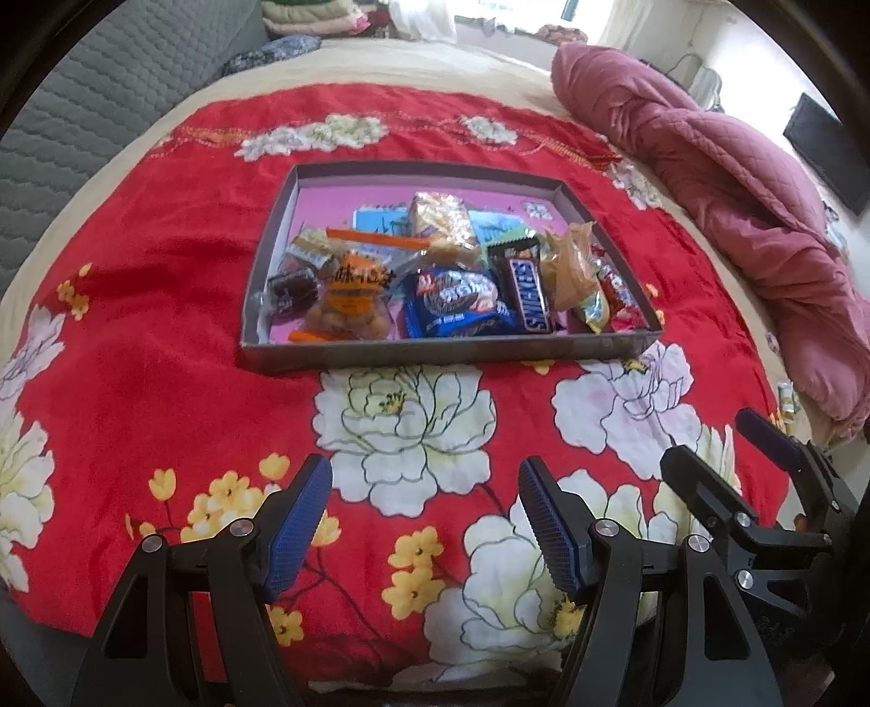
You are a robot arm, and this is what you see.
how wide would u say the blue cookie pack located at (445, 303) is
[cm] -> About 6.3 cm.
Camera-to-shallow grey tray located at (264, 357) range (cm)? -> The depth is 17.2 cm.
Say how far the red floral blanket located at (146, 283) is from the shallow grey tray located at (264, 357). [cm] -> Around 16.4 cm.
